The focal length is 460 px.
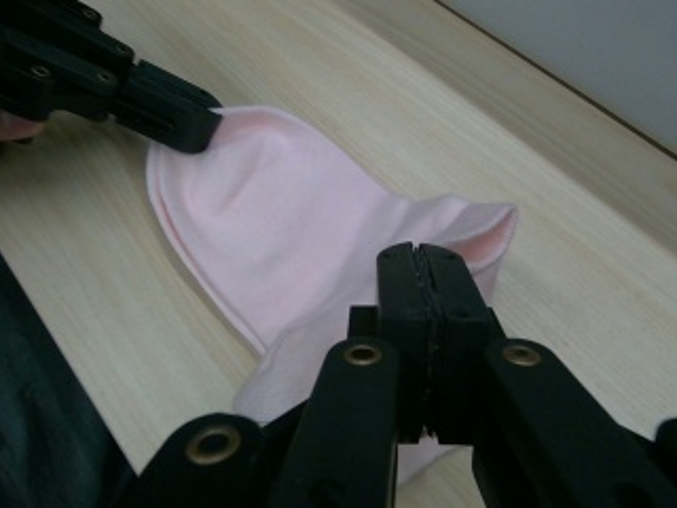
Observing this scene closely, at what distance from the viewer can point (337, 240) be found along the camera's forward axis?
0.20 metres

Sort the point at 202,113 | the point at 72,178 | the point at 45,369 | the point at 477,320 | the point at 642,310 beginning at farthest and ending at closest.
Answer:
the point at 45,369, the point at 72,178, the point at 202,113, the point at 642,310, the point at 477,320

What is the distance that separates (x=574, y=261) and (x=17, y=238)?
0.820 feet

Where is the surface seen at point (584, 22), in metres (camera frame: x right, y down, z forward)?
(0.108, -0.102, 0.192)

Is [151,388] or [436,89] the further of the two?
[436,89]

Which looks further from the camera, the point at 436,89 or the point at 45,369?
the point at 45,369

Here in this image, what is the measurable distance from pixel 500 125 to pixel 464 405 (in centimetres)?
18.2

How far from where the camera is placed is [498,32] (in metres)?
0.24

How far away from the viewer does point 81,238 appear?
0.22m

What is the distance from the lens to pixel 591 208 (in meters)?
0.20

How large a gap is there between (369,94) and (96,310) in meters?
0.16

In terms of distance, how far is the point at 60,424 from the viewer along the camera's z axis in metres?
0.28

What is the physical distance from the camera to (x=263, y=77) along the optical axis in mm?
252

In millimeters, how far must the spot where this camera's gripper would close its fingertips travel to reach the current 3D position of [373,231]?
91

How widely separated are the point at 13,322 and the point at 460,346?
312 millimetres

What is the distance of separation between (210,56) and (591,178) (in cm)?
21.3

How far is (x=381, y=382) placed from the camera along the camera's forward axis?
6.4 cm

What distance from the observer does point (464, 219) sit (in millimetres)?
184

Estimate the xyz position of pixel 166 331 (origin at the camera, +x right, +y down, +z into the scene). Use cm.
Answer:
(-7.0, 3.2, 19.5)

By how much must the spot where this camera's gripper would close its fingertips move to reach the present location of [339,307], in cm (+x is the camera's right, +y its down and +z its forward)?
(-1.7, 1.3, 7.4)

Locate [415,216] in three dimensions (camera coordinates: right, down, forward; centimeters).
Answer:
(3.4, -1.6, 19.8)

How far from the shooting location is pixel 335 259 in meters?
0.20

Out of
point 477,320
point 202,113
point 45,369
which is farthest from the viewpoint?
point 45,369

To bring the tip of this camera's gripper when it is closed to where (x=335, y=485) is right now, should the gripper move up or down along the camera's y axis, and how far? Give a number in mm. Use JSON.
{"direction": "down", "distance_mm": 16}

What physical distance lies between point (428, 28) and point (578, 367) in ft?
0.64

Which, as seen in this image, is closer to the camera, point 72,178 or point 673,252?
point 673,252

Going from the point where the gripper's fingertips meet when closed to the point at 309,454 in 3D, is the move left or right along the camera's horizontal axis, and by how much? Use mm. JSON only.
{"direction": "left", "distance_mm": 21}
